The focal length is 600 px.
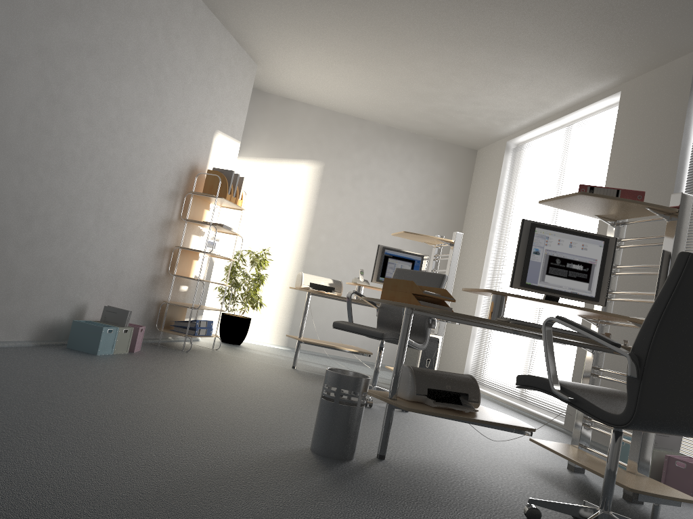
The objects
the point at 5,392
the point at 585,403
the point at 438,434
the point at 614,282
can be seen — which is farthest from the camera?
the point at 438,434

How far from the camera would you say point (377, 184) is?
7.54 m

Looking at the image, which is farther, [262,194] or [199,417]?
[262,194]

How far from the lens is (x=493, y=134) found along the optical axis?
23.3 ft

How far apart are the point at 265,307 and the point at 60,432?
4.96 metres

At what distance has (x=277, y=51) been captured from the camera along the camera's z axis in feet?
19.5

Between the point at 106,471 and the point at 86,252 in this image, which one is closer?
the point at 106,471

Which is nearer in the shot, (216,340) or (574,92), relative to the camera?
(574,92)

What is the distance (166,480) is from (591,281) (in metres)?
2.33

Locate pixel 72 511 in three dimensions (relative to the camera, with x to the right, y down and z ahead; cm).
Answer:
(-72, 66, 157)

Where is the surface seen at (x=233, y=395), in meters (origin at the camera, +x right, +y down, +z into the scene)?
(-0.68, 0.82, 3.62)

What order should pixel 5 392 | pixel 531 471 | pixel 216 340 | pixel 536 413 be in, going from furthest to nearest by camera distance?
1. pixel 216 340
2. pixel 536 413
3. pixel 531 471
4. pixel 5 392

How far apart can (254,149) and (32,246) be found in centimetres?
373

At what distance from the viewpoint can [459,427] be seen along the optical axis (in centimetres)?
412

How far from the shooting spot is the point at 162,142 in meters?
4.97

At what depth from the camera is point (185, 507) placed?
1.75 meters

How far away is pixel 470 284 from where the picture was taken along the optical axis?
284 inches

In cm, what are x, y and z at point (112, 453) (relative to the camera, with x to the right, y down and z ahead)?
(-82, 68, 210)

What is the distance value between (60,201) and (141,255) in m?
1.09

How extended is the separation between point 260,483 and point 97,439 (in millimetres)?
644

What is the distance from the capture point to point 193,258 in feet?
18.6

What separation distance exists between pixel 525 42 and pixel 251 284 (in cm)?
366

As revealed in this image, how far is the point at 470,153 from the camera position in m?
7.85
